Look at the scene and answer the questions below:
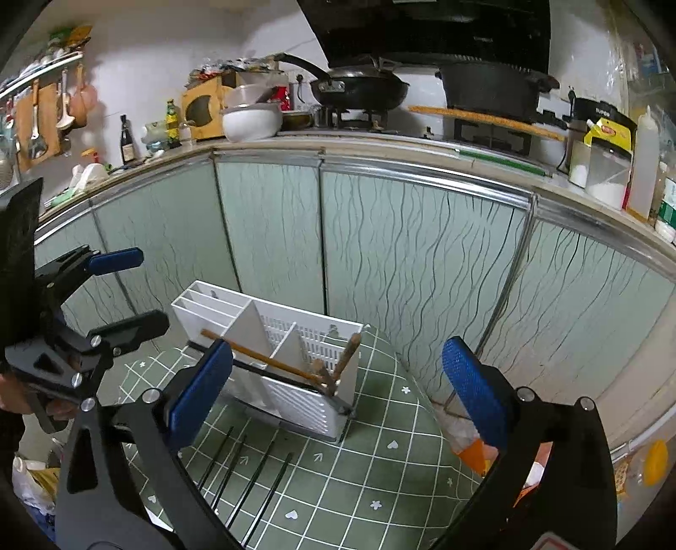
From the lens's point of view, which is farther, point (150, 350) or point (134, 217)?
point (150, 350)

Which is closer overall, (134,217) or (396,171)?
(396,171)

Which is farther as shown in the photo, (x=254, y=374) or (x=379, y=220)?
(x=379, y=220)

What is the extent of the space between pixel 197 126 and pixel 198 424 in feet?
4.235

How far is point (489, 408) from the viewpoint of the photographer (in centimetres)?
6.8

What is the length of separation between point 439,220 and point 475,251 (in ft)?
0.306

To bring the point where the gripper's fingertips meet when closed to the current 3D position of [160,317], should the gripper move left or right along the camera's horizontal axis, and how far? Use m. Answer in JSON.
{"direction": "left", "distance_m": 0.105}

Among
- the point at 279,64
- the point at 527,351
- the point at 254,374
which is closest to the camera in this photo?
the point at 254,374

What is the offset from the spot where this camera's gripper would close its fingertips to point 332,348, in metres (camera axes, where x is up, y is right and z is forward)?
(-0.058, -0.004, 0.176)

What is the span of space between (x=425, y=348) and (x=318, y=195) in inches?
18.62

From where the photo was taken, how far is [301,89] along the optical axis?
1058 mm

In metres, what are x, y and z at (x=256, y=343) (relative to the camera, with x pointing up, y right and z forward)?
(-0.094, -0.102, 0.317)

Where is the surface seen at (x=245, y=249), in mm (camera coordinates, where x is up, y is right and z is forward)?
(75, -324, 895)

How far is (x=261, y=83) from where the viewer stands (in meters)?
0.883

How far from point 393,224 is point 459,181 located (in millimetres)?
169

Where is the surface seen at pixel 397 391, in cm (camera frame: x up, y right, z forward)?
(-19.8, 10.3, 38.8)

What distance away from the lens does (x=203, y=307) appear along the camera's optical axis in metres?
0.288

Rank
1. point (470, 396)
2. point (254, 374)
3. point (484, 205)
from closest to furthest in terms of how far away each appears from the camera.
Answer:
point (470, 396) < point (254, 374) < point (484, 205)

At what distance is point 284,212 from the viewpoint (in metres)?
0.691

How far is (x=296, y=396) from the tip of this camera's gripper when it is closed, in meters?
0.151

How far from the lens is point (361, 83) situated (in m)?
0.582

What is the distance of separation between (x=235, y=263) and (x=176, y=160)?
0.474 meters

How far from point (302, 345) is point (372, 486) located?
0.224 m

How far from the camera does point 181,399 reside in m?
0.066

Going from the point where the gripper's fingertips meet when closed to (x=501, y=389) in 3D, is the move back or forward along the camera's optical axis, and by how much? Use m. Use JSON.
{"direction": "back", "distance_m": 0.060}

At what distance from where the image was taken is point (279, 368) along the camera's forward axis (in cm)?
25.8

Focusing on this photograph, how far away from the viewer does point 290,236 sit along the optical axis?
72.4cm
